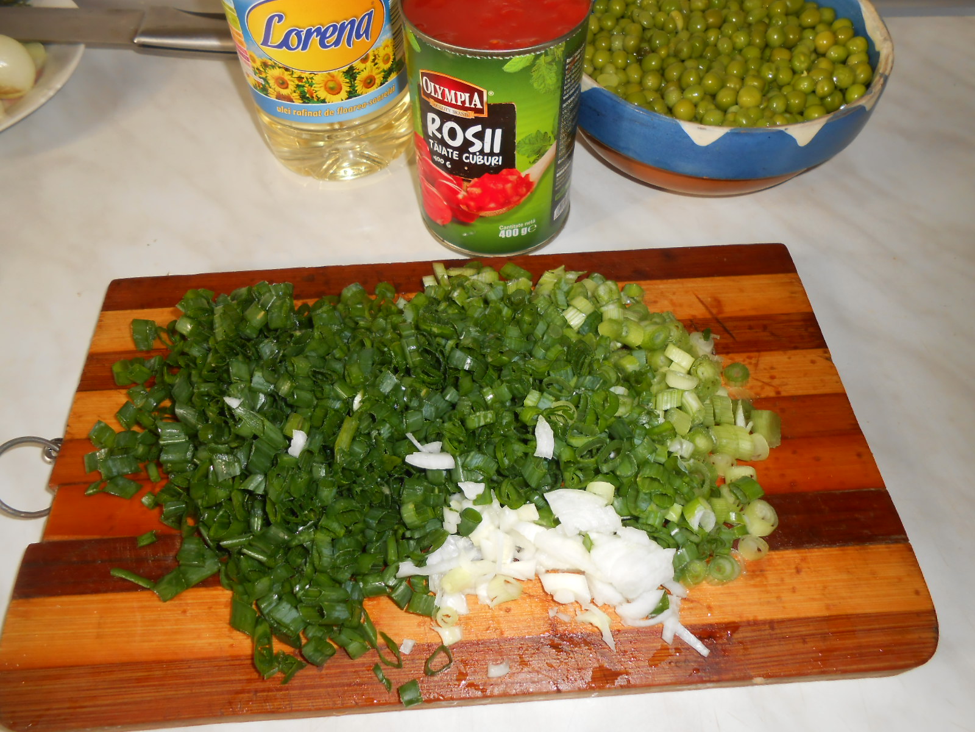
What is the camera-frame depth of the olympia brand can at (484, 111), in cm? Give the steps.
Opposite edges: (495, 0), (495, 254)
Real span across the view ≈ 11.3 cm
Apparent span = 254 - 0 = 254 px
Focal length ≈ 730 px
Distance = focal length * real span / apparent span = 730 * 11.3 / 254 = 32.5 cm
